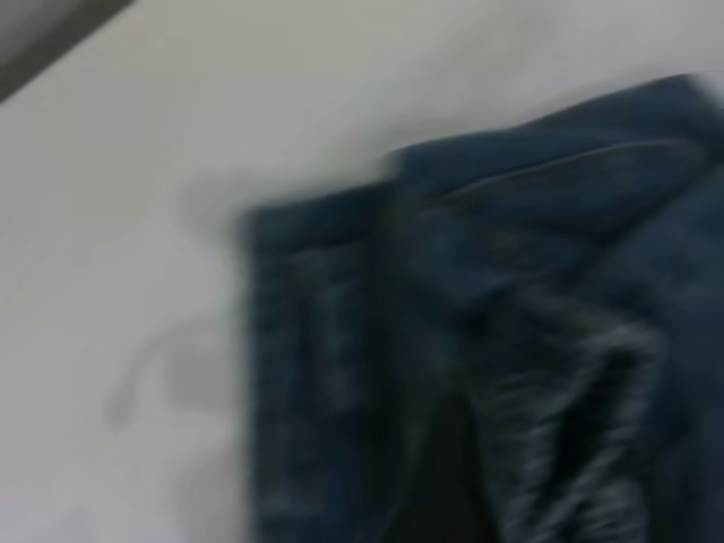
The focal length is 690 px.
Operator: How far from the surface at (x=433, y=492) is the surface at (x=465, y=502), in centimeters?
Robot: roughly 0.5 centimeters
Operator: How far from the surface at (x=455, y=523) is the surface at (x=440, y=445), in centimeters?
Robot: roughly 2.0 centimeters
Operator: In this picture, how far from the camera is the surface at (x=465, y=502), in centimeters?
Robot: roughly 8.9 centimeters
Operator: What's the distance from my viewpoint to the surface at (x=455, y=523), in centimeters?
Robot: roughly 8.4 centimeters
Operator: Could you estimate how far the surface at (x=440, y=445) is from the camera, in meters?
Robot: roughly 0.104 meters
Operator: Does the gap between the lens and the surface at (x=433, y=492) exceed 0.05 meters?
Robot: yes
